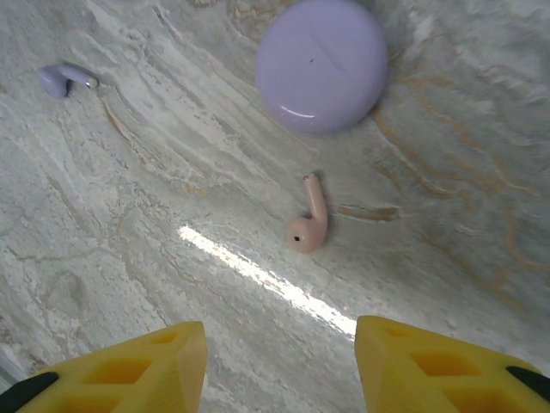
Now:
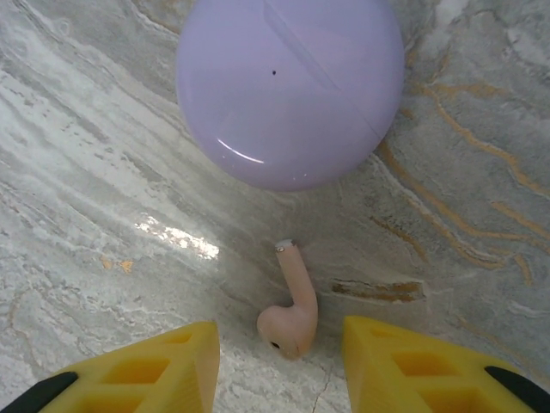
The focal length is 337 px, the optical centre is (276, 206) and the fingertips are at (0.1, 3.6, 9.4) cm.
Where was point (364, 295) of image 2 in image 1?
[360, 216]
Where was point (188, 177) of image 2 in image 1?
[252, 132]
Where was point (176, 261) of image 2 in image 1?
[237, 188]
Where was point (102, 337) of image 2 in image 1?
[178, 243]
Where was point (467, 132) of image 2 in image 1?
[431, 108]
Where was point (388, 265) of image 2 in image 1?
[376, 195]
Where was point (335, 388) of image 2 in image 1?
[335, 286]
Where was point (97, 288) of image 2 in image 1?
[181, 207]
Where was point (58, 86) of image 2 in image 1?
[179, 72]
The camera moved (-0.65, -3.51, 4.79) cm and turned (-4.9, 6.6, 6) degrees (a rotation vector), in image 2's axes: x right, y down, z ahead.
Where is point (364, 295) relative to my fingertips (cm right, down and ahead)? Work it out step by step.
Same point in image 1: (360, 216)
Lens distortion: small
With the camera's turn undone = (360, 216) rotated by (4.9, -6.6, -6) degrees = (319, 181)
Parallax in y = 181 - 295 = -114 px
Pixels from centre = 181 - 206 = -25 px
Depth = (focal length · move down - pixels from centre · move ahead) / parallax = (337 · (-3.51) - (-25) · 4.79) / (-114) = (-1182.87 - (-119.75)) / (-114) = -1063.12 / (-114) = 9.3 cm
Right of the camera = (x - centre x) · depth / focal length = (364 - 276) · 9.3 / 337 = 2.4 cm
Down from the camera = (y - centre y) · depth / focal length = (295 - 206) · 9.3 / 337 = 2.5 cm
From the fingertips = (right, down, depth) - fingertips = (2.4, 2.5, 9.3) - (0.1, 3.6, 9.4) = (2.3, -1.1, -0.1) cm
Between the fingers? maybe
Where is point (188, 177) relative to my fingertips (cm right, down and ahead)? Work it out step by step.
Same point in image 1: (252, 132)
Lens distortion: small
With the camera's turn undone = (252, 132) rotated by (4.9, -6.6, -6) degrees = (202, 105)
Parallax in y = 105 - 177 = -72 px
Pixels from centre = 105 - 206 = -101 px
Depth = (focal length · move down - pixels from centre · move ahead) / parallax = (337 · (-3.51) - (-101) · 4.79) / (-72) = (-1182.87 - (-483.79)) / (-72) = -699.08 / (-72) = 9.7 cm
Right of the camera = (x - centre x) · depth / focal length = (188 - 276) · 9.7 / 337 = -2.5 cm
Down from the camera = (y - centre y) · depth / focal length = (177 - 206) · 9.7 / 337 = -0.8 cm
From the fingertips = (right, down, depth) - fingertips = (-2.5, -0.8, 9.7) - (0.1, 3.6, 9.4) = (-2.6, -4.4, 0.3) cm
Between the fingers? no
